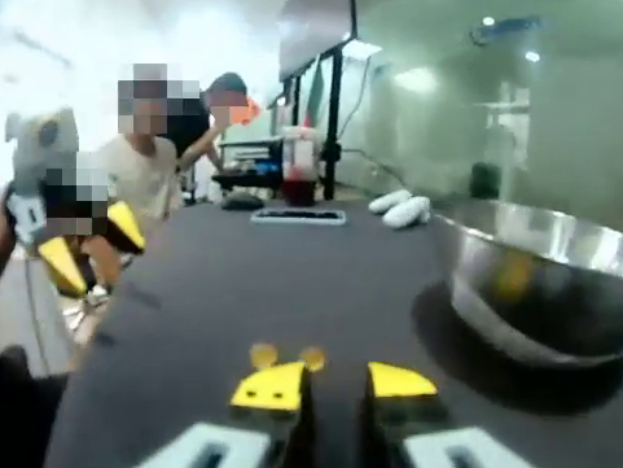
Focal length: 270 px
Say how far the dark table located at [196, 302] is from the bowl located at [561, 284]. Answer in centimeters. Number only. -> 24.5
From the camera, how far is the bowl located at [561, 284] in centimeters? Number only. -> 7.1
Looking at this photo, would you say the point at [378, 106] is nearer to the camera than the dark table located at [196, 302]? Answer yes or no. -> no
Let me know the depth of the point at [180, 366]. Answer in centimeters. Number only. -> 14.0
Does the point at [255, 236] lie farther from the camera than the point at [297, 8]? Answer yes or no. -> no
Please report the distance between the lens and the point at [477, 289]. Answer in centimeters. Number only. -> 11.3
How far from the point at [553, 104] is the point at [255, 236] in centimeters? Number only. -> 66.6
